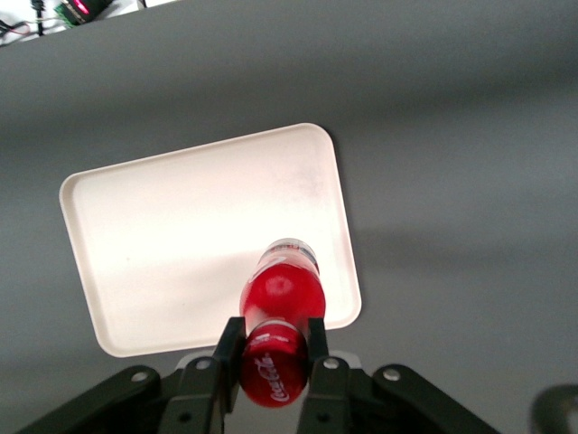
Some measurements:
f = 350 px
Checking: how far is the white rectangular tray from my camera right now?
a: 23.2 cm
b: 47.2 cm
b
